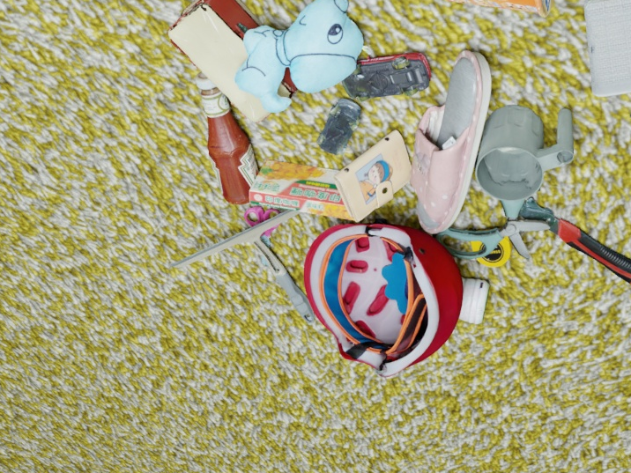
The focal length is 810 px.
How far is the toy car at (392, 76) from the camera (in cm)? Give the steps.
Opposite edges: (342, 83), (431, 70)
Actual size across the line of sight ≈ 11.4 cm
Size in the image = √((431 - 342)² + (83 - 70)²) = 90 px
Distance from the camera = focal length · actual size / size in the image = 810 · 11.4 / 90 = 102.6 cm
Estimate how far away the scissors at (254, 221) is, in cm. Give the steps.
Opposite edges: (274, 208), (267, 265)
Actual size across the line of sight ≈ 9.1 cm
Size in the image = √((274 - 267)² + (265 - 208)²) = 57 px
Distance from the camera = focal length · actual size / size in the image = 810 · 9.1 / 57 = 129.3 cm
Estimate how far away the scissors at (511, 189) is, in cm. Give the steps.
Opposite edges: (444, 230), (556, 230)
Actual size across the line of sight ≈ 15.6 cm
Size in the image = 556 - 444 = 112 px
Distance from the camera = focal length · actual size / size in the image = 810 · 15.6 / 112 = 112.8 cm
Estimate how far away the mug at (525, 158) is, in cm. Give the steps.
Opposite edges: (478, 154), (574, 154)
Actual size across the line of sight ≈ 12.1 cm
Size in the image = 574 - 478 = 96 px
Distance from the camera = focal length · actual size / size in the image = 810 · 12.1 / 96 = 102.1 cm
